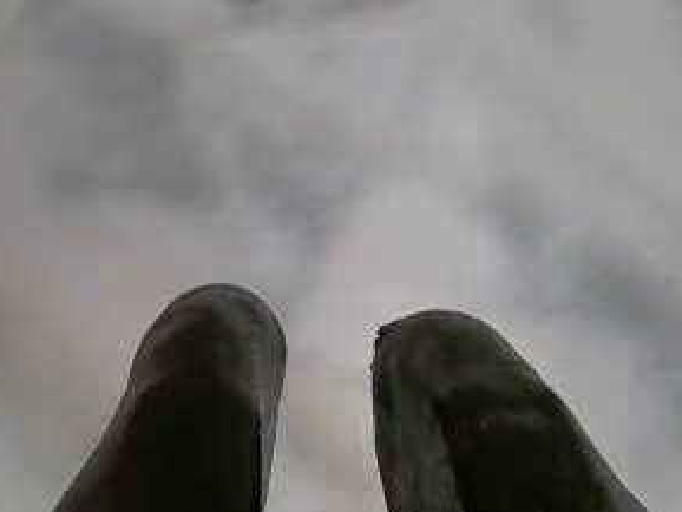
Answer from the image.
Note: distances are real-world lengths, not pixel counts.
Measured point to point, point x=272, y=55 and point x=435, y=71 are 11.1 centimeters apart.
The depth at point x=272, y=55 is 64.8 centimeters.
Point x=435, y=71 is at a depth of 65.6 centimeters.
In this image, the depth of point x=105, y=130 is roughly 64.1 centimeters.
